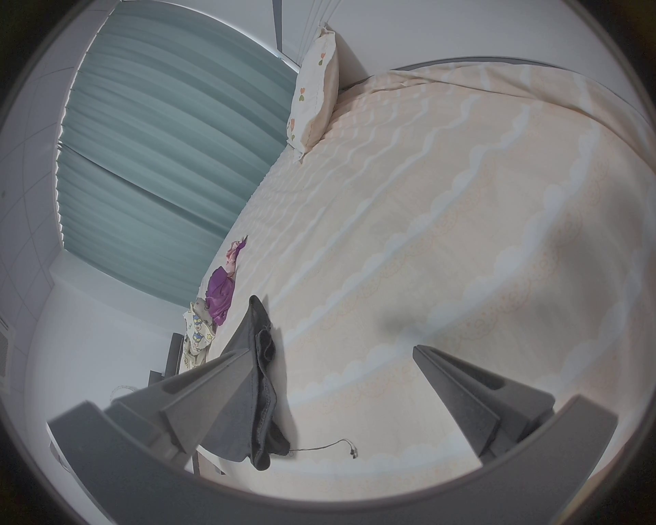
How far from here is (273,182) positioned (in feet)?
2.346

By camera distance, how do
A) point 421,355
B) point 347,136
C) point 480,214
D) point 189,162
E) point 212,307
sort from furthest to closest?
1. point 189,162
2. point 212,307
3. point 347,136
4. point 480,214
5. point 421,355

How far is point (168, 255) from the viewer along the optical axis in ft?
5.454

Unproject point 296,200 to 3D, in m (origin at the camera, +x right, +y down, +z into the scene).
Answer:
(-0.071, -0.143, 0.393)

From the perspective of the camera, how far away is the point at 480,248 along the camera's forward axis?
100 millimetres

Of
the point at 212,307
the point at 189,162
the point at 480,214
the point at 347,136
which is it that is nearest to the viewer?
the point at 480,214

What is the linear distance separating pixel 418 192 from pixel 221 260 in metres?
1.092

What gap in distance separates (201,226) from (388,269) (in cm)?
196.8

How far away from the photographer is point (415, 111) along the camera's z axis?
207 mm

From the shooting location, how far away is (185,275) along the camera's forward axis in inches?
75.77

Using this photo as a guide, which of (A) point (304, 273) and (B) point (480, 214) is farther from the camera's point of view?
(A) point (304, 273)

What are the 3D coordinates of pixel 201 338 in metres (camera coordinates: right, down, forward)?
(-0.423, 0.255, 0.489)

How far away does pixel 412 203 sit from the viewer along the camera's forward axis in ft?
0.521

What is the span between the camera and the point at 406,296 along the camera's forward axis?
5.12 inches

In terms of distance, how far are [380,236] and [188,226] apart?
203.8cm

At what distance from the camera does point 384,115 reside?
0.272m

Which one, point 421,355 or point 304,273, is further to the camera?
point 304,273

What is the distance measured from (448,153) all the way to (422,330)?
0.174 m

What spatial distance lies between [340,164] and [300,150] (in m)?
0.286

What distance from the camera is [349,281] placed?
0.597 feet

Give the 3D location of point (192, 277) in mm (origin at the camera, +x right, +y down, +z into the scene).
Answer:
(-1773, 192, 1972)

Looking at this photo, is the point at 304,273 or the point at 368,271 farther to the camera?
the point at 304,273

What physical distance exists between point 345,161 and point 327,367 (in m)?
0.325
